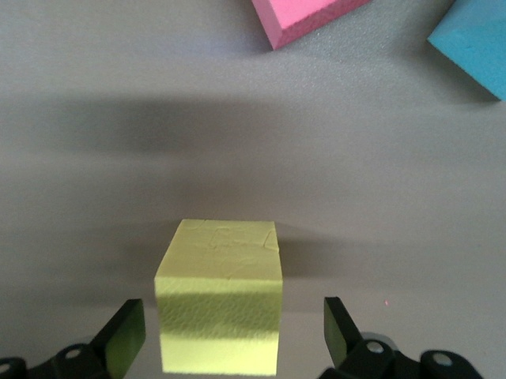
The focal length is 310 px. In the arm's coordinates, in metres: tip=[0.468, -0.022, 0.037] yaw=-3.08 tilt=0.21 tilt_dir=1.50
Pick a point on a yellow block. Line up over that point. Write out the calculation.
Yellow block: pixel (218, 279)
Where the gripper would land: (234, 301)
Gap right in the image: about -0.004 m
Gap up in the image: about 0.027 m
Image right, in the arm's axes = (cos(yaw), sin(yaw)) = (cos(-3.08), sin(-3.08)) = (-0.998, -0.062)
Image up, in the arm's axes = (-sin(yaw), cos(yaw)) = (0.062, -0.998)
Move = gap right * image right + gap up * image up = -0.004 * (-0.998, -0.062) + 0.027 * (0.062, -0.998) = (0.006, -0.027) m
Goal = tip + move = (0.468, -0.022) + (0.006, -0.027) = (0.474, -0.049) m
Distance to move = sqrt(0.006^2 + (-0.027)^2) = 0.028 m
Lined up before the move (within 0.02 m)? 0.028 >= 0.02, so no
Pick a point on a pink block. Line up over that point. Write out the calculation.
Pink block: pixel (287, 20)
Where the gripper would land: (234, 301)
Gap right in the image: about 0.024 m
Gap up in the image: about 0.133 m
Image right, in the arm's axes = (cos(yaw), sin(yaw)) = (cos(-3.08), sin(-3.08)) = (-0.998, -0.062)
Image up, in the arm's axes = (-sin(yaw), cos(yaw)) = (0.062, -0.998)
Move = gap right * image right + gap up * image up = 0.024 * (-0.998, -0.062) + 0.133 * (0.062, -0.998) = (-0.016, -0.134) m
Goal = tip + move = (0.468, -0.022) + (-0.016, -0.134) = (0.452, -0.156) m
Distance to move = sqrt((-0.016)^2 + (-0.134)^2) = 0.135 m
Lined up before the move (within 0.02 m)? 0.135 >= 0.02, so no
